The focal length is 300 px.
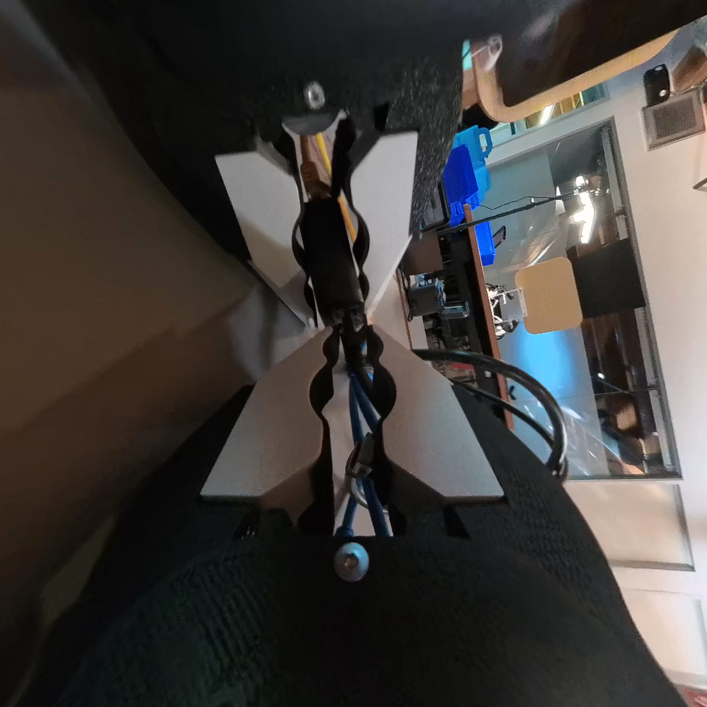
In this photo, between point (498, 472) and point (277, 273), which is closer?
point (498, 472)

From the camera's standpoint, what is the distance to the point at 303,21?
0.066 meters

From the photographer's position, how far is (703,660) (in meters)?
3.072

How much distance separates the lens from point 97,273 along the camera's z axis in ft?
0.277

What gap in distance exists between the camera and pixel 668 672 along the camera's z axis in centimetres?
321.2

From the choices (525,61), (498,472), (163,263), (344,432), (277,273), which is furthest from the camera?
(525,61)

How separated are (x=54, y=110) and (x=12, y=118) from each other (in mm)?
13

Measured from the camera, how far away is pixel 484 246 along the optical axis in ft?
5.995

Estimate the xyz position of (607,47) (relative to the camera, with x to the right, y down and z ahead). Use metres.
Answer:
(0.289, -0.347, 0.339)

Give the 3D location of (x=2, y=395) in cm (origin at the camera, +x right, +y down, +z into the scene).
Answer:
(-7.4, 0.9, 6.4)

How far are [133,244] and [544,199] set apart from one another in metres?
1.729

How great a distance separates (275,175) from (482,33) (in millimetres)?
75

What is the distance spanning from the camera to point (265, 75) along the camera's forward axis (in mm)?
79

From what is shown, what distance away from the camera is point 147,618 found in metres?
0.044

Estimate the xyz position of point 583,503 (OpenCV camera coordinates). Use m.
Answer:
(2.624, 1.709, 3.383)

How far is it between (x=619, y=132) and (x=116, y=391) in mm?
4544

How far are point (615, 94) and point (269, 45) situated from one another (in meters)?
4.611

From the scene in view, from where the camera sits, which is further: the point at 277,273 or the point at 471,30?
the point at 277,273

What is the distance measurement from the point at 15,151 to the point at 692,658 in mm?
5755

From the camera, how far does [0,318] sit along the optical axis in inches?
2.58

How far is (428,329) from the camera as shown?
2776 millimetres

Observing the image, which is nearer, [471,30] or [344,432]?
[471,30]

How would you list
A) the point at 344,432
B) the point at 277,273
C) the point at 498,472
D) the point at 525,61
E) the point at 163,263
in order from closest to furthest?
the point at 498,472 < the point at 163,263 < the point at 277,273 < the point at 344,432 < the point at 525,61
